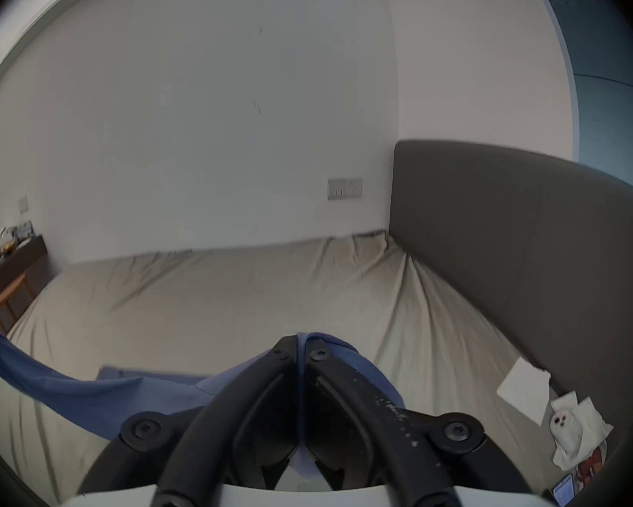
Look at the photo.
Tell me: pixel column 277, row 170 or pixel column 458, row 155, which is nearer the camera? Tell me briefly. Pixel column 458, row 155, I think.
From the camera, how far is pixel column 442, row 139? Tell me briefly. Roughly 686 millimetres from the viewpoint.
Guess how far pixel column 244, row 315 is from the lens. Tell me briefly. 611 millimetres.
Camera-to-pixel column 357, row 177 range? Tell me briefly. Approximately 1013 millimetres.
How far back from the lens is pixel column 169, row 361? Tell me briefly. Roughly 429 millimetres from the viewpoint.
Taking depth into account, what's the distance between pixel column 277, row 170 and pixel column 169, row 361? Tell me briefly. Roughly 832 millimetres.
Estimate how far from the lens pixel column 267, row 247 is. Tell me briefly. Estimated at 1019 millimetres.
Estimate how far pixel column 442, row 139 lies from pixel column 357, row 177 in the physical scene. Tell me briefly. About 445 millimetres, straight-line.
